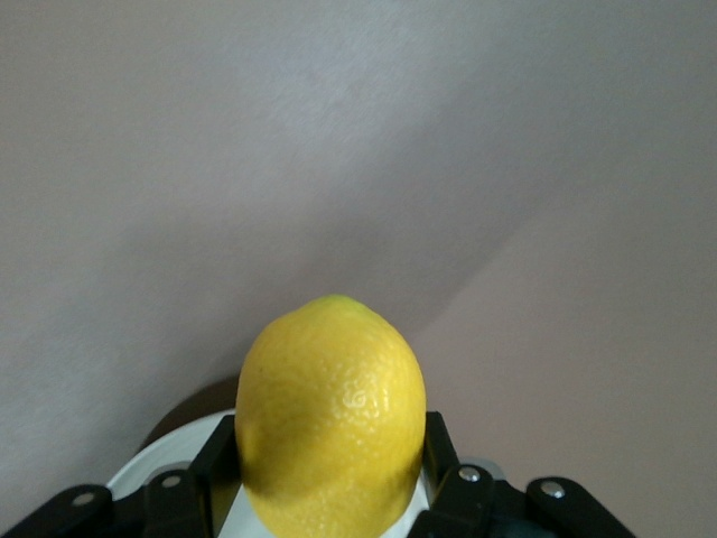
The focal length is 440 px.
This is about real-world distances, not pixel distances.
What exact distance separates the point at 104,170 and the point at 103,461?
165mm

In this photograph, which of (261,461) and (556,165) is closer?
(261,461)

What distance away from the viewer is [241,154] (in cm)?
23.3

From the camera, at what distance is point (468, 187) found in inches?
10.15

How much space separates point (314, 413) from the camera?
0.400 feet

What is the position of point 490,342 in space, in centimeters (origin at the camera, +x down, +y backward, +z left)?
(4.6, -27.8, -8.3)

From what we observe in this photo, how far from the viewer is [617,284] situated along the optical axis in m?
0.29

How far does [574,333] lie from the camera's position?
28.8 cm

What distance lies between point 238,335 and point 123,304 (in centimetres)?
6.3

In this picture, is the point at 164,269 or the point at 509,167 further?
the point at 509,167

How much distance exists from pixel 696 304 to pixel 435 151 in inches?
8.62

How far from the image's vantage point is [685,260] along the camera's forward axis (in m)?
0.29

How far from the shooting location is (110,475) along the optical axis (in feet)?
0.82

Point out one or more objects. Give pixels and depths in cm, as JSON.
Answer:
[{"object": "lemon", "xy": [333, 416], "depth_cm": 12.2}]

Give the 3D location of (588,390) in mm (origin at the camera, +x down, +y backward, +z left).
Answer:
(83, -297, -157)

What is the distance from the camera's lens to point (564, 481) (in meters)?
0.10

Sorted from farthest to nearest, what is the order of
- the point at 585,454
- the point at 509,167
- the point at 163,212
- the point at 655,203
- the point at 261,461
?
the point at 585,454, the point at 655,203, the point at 509,167, the point at 163,212, the point at 261,461

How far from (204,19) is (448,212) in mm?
166
